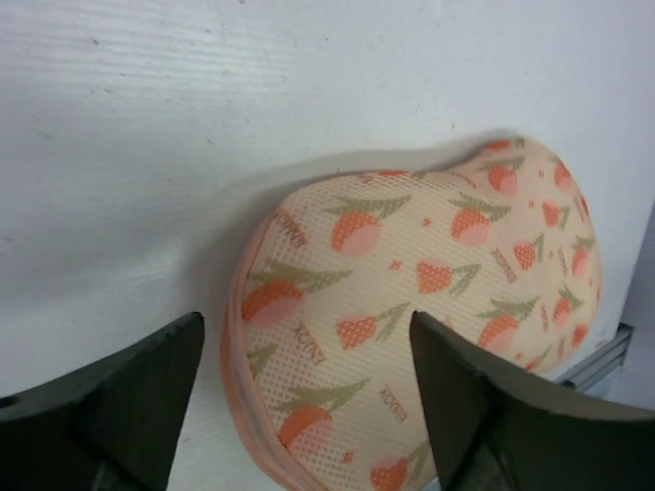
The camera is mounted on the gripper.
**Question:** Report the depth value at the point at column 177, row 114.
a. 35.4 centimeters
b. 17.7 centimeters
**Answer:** b.

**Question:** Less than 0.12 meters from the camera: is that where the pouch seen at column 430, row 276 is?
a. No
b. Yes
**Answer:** a.

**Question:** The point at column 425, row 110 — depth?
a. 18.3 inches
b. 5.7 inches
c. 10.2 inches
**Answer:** c.

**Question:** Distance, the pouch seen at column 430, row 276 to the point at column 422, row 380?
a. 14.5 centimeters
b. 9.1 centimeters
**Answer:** b.

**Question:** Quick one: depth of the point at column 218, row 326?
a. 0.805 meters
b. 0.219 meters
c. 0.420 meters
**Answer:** b.

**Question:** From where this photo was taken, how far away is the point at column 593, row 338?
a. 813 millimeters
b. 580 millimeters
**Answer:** b.

